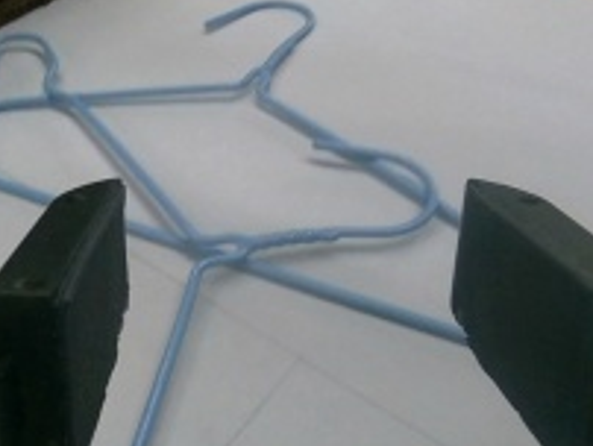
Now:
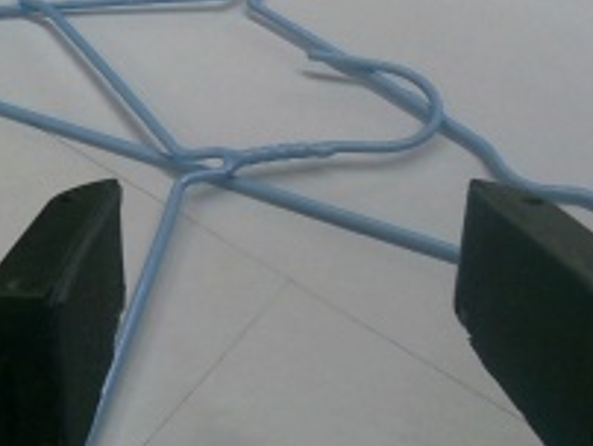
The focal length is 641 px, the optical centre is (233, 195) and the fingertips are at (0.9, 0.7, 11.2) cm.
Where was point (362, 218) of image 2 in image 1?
[366, 299]
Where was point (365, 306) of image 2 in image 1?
[370, 383]
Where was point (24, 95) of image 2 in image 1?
[53, 182]
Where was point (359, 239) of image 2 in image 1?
[363, 318]
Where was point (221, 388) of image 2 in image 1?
out of view
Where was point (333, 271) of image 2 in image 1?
[340, 350]
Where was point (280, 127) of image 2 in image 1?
[289, 213]
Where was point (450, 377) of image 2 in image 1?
out of view
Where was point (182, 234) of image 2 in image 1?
[201, 315]
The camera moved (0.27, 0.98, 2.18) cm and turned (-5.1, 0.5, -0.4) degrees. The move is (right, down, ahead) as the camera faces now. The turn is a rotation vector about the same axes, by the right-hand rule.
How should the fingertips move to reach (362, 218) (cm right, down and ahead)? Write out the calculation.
Match in image 1: (366, 299)
Lens distortion: small
Without the rotation = (366, 299) rotated by (5.1, -0.5, 0.4) degrees = (358, 242)
Parallax in y = 242 − 218 = 24 px
Pixels from centre = 242 − 195 = 47 px
Depth = (focal length × move down − pixels from centre × move ahead) / parallax = (641 × 0.98 − 47 × 2.18) / 24 = (628.18 − 102.46) / 24 = 525.72 / 24 = 21.9 cm
Right of the camera = (x − centre x) × depth / focal length = (362 − 233) × 21.9 / 641 = 4.4 cm
Down from the camera = (y − centre y) × depth / focal length = (218 − 195) × 21.9 / 641 = 0.8 cm
From the fingertips = (right, down, depth) − fingertips = (4.4, 0.8, 21.9) − (0.9, 0.7, 11.2) = (3.5, 0.1, 10.7) cm
Between the fingers? no
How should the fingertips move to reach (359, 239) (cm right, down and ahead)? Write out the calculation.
Match in image 1: (363, 318)
Lens distortion: small, but the parallax is too slight for a reliable depth
Depth by eye ≈ 20.8 cm
Right of the camera = (x − centre x) × depth / focal length = (359 − 233) × 20.8 / 641 = 4.1 cm
Down from the camera = (y − centre y) × depth / focal length = (239 − 195) × 20.8 / 641 = 1.4 cm
From the fingertips = (right, down, depth) − fingertips = (4.1, 1.4, 20.8) − (0.9, 0.7, 11.2) = (3.2, 0.7, 9.6) cm
Between the fingers? no
